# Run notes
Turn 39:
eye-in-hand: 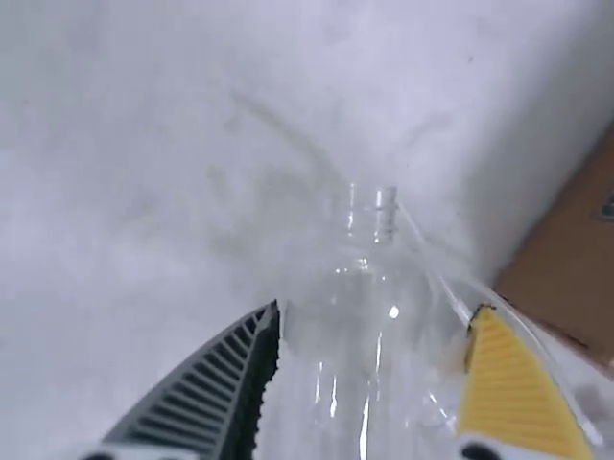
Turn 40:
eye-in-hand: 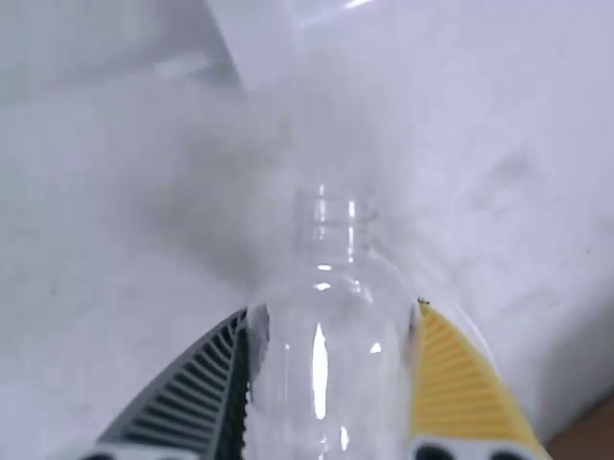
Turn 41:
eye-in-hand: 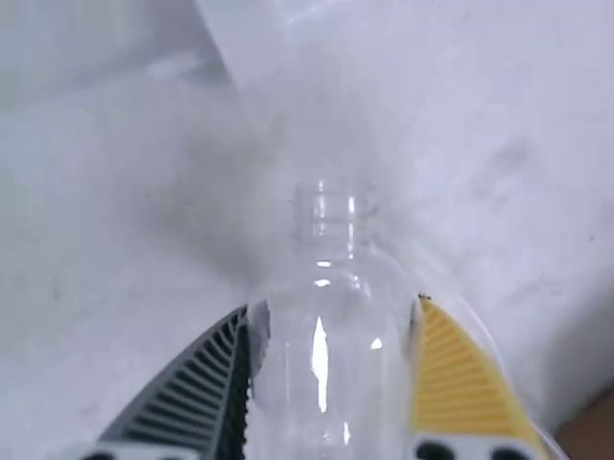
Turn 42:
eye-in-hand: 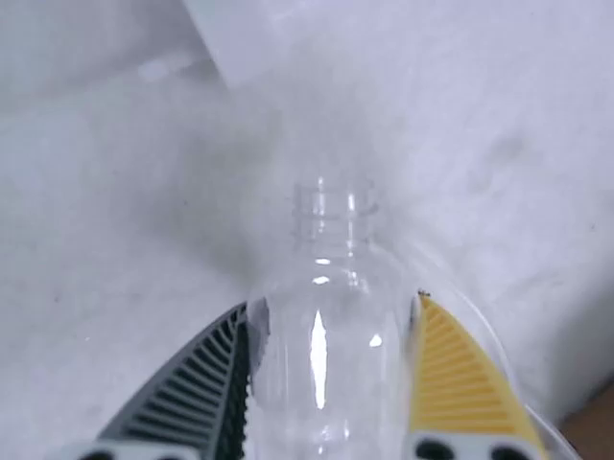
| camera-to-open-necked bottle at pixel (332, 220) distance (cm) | 13.2 |
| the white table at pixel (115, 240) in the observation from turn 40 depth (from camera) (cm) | 12.8 |
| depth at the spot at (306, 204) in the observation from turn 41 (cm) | 13.3 |
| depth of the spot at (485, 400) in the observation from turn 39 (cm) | 8.8 |
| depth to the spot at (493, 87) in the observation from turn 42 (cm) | 13.2 |
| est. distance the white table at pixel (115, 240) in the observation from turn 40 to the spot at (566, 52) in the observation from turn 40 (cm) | 14.8 |
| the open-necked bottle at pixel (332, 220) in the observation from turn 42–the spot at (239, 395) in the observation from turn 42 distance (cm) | 5.8 |
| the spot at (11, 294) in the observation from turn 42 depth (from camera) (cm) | 12.9 |
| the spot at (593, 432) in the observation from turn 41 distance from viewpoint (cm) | 15.4 |
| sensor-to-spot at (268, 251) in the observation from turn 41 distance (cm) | 13.5 |
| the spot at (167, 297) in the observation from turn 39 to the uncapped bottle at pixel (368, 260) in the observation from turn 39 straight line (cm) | 6.8 |
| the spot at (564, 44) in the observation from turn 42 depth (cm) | 13.2 |
